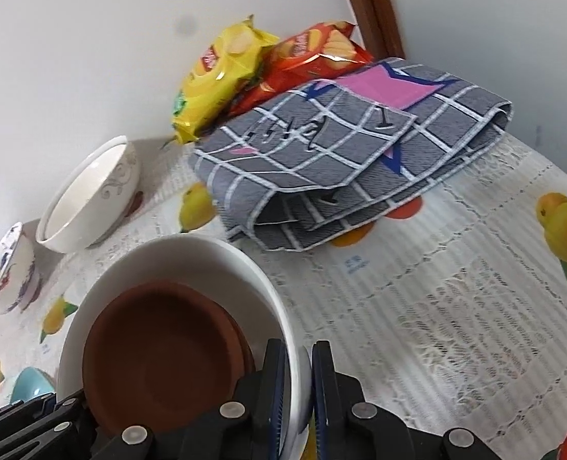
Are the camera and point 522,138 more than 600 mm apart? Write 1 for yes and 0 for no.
0
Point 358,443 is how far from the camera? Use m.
0.061 m.
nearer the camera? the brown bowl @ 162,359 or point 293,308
The brown bowl @ 162,359.
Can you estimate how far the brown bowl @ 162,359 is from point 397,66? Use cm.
33.5 cm.
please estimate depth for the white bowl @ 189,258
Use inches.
5.1 in.
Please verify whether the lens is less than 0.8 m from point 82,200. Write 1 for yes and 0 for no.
1
